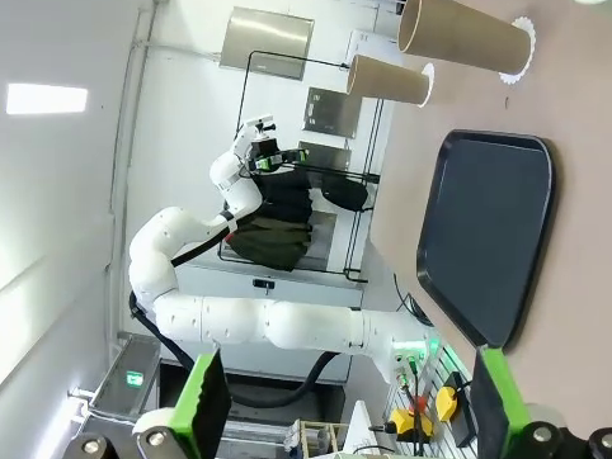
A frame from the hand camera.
Between the spot at <253, 37> and the spot at <497, 320>, which is at greater depth?
1: the spot at <497, 320>
2: the spot at <253, 37>
2
Ranking the spot at <34, 53> and the spot at <254, 33> by distance from the camera, which comes out farther?
1: the spot at <254, 33>
2: the spot at <34, 53>
1
How do the spot at <315, 419> and the spot at <304, 129> compare, which is closer to the camera?
1: the spot at <315, 419>
2: the spot at <304, 129>
2
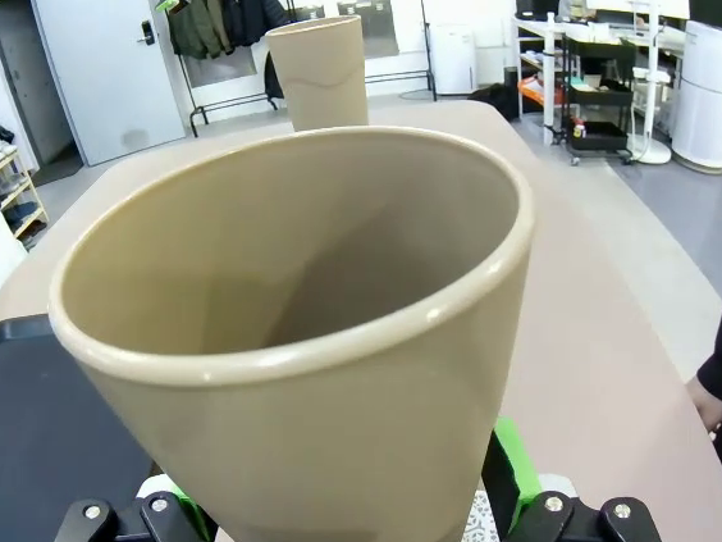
Between the spot at <339, 505> and the spot at <563, 78>, which is at greater depth?
1: the spot at <563, 78>
2: the spot at <339, 505>
1
Ranking the spot at <487, 0> and the spot at <4, 445> by distance from the camera, which comes out farther?
1: the spot at <4, 445>
2: the spot at <487, 0>
2
How do the spot at <293, 246> and the spot at <396, 55> compare, which is closer to the camera?
1: the spot at <396, 55>
2: the spot at <293, 246>
2
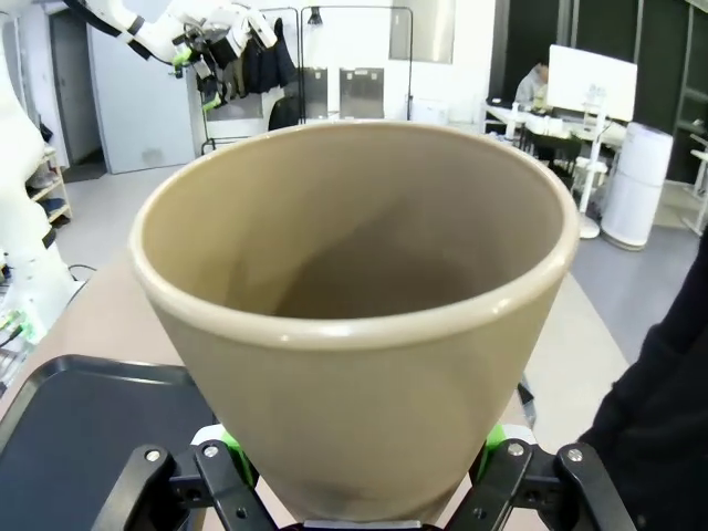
Between the spot at <211, 172> and the spot at <350, 105>, which is at greater depth?
1: the spot at <350, 105>
2: the spot at <211, 172>
1
Ranking the spot at <314, 58> and the spot at <607, 508> by distance from the camera, which comes out farther?
1: the spot at <314, 58>
2: the spot at <607, 508>
1
How do the spot at <95, 354> and the spot at <665, 245> compare, which is closer to the camera?
1: the spot at <665, 245>
2: the spot at <95, 354>
2
